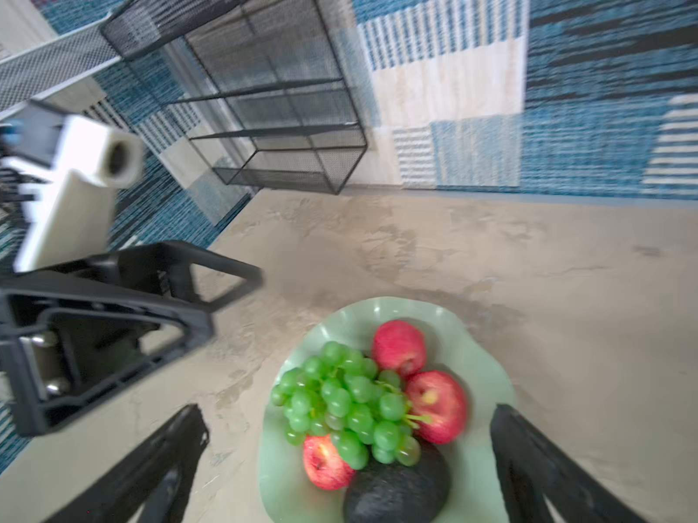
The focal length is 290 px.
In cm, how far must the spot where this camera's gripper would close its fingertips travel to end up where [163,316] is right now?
10.0

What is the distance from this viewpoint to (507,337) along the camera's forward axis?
31.9 cm

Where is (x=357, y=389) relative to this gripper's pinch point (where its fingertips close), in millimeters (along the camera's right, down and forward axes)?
(8, 43, 134)

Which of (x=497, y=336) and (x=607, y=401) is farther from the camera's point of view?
(x=497, y=336)

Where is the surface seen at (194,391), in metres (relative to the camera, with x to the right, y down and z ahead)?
(-0.222, 0.175, 0.423)

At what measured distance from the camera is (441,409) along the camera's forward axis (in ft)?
0.829

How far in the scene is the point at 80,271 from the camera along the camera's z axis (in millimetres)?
174

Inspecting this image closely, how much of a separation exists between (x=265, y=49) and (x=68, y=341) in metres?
0.528

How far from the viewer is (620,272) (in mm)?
321

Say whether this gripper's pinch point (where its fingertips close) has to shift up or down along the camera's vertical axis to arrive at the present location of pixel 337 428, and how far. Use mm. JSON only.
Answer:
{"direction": "down", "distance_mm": 72}

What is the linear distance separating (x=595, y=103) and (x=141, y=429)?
70.9 centimetres

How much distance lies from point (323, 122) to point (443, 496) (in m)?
0.531

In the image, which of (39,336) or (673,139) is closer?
(39,336)

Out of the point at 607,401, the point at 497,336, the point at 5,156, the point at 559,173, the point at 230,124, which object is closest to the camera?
the point at 5,156

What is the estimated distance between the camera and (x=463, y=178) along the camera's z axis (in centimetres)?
50.3

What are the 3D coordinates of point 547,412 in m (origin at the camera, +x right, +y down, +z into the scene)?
(0.179, 0.127, 0.267)

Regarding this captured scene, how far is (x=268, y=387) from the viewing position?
38.5cm

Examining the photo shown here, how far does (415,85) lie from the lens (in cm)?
43.9

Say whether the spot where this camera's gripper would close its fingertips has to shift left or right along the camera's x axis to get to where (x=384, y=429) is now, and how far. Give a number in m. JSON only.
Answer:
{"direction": "right", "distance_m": 0.028}

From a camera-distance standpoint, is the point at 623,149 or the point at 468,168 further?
the point at 468,168

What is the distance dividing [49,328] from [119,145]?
0.101 meters

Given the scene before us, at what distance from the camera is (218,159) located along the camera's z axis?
0.738m

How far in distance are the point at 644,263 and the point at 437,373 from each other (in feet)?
0.850

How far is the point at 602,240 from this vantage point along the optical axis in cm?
35.1

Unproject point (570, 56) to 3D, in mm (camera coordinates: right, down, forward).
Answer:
(251, -218, 331)

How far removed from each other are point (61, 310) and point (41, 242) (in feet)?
0.200

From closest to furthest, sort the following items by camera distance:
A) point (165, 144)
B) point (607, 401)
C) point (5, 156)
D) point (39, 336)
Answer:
point (39, 336)
point (5, 156)
point (607, 401)
point (165, 144)
